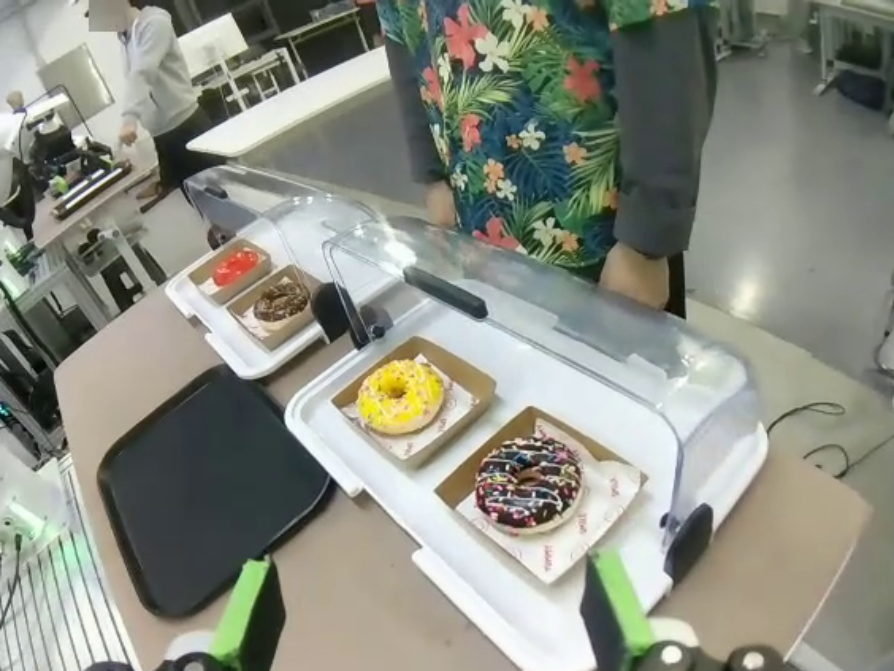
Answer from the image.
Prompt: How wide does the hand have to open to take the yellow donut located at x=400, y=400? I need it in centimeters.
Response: Approximately 9.2 centimeters.

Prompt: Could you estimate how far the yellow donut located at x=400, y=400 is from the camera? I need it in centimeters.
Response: Looks like 60.0 centimeters.

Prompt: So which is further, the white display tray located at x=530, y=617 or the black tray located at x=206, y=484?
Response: Looks like the black tray.

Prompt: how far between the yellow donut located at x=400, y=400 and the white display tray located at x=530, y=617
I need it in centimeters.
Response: Somewhere around 26.7 centimeters.

